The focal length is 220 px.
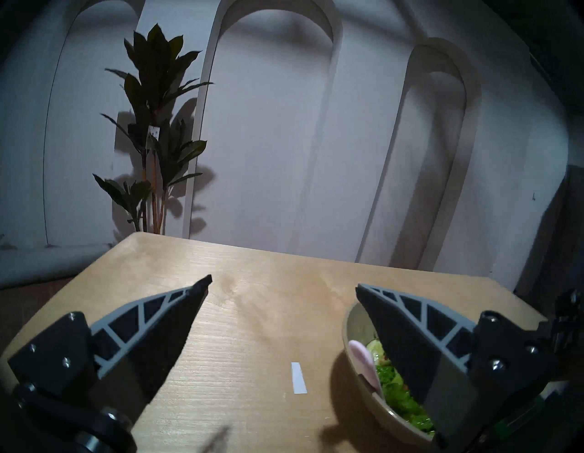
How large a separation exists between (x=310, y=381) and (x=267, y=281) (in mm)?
222

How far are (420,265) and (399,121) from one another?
4.839ft

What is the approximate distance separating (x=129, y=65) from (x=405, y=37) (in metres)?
2.04

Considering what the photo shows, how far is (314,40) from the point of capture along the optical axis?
1.46m

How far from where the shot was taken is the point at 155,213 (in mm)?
1416

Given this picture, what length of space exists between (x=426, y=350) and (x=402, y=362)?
0.057 ft

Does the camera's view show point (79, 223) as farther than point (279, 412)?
Yes

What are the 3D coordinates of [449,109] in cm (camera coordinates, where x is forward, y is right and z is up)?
(182.3, 149.6, 111.1)

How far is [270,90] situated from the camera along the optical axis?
1558mm

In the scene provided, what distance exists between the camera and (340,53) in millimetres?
1386

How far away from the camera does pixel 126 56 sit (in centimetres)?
125.0

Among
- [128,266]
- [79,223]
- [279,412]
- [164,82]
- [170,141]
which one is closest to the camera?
[279,412]

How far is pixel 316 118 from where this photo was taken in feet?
5.42

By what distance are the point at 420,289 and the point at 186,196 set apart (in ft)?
5.33

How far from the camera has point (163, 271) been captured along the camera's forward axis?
399mm

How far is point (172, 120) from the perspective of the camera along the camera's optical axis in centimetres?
136.9

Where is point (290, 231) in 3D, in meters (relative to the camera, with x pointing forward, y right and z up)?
(1.912, 0.001, -0.038)

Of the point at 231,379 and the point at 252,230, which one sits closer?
the point at 231,379

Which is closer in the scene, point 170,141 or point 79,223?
point 170,141

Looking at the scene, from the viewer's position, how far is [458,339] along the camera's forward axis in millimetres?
63

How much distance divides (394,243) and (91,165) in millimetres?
2766

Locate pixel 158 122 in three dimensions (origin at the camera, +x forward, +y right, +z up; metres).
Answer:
(1.294, -0.844, 0.672)

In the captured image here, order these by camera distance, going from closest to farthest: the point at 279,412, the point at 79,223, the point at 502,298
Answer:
the point at 279,412, the point at 502,298, the point at 79,223
